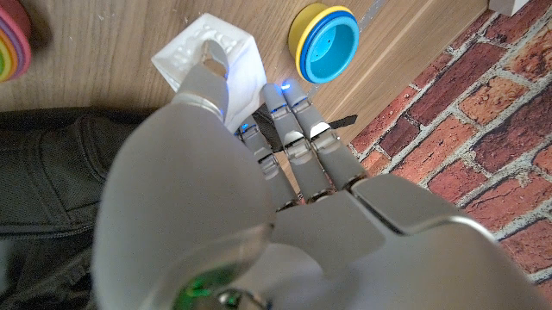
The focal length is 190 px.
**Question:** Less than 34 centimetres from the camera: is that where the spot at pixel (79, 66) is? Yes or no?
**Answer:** Yes.

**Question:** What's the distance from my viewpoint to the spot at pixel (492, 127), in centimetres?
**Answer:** 38.0 centimetres.

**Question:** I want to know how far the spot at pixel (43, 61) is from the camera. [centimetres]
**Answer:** 18.2 centimetres.

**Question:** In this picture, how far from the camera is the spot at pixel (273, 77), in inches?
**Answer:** 12.0 inches.

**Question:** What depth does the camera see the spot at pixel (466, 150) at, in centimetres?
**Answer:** 40.3 centimetres.

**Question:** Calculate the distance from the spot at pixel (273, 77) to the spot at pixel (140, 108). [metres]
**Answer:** 0.192 metres.

